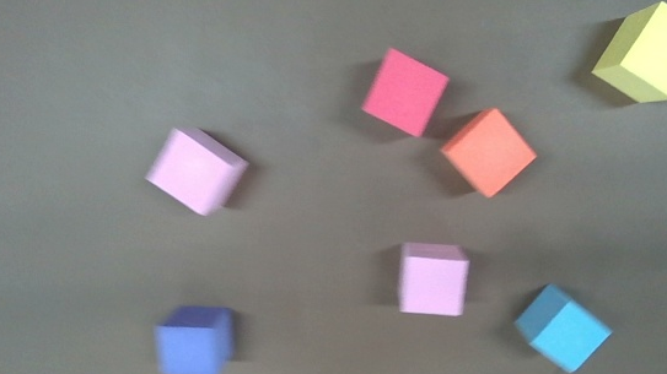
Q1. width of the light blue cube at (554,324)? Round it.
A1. Close to 8 cm.

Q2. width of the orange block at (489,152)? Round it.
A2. Approximately 6 cm.

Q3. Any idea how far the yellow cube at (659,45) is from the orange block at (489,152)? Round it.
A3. Straight line: 17 cm.

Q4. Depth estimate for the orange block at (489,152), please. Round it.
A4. I'd say 45 cm.

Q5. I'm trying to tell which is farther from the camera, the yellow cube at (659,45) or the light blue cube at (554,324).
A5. The more distant is the light blue cube.

